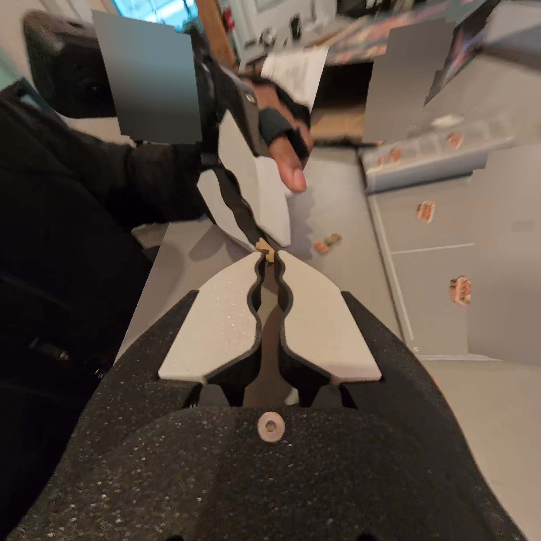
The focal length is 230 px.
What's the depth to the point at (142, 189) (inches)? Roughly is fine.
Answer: ~13 in.
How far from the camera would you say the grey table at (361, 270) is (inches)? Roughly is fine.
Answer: ~8 in.
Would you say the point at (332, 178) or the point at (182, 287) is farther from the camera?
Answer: The point at (332, 178).
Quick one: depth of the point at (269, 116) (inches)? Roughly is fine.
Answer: ~6 in.
